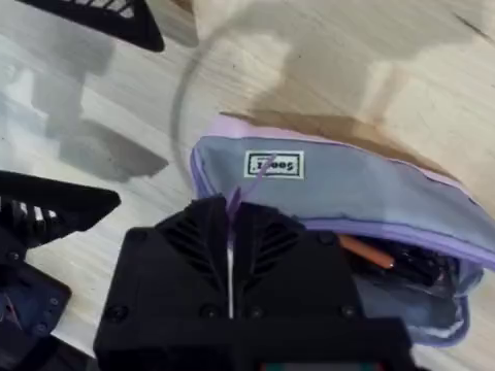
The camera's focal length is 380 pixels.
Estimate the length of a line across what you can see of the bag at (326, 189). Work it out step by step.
Physical size ~ 21.8 cm
Edges: (221, 115), (471, 290)
Size in pixels = sqrt((471 - 221)**2 + (290 - 115)**2) = 305 px
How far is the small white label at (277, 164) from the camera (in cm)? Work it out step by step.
Physical size ~ 3.8 cm
Edges: (244, 164), (303, 164)
Size in pixels = 303 - 244 = 59 px
Depth = focal length * physical size / size in pixels = 380 * 3.8 / 59 = 24.5 cm
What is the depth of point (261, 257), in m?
0.14
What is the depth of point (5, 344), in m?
1.70
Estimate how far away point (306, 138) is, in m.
0.27
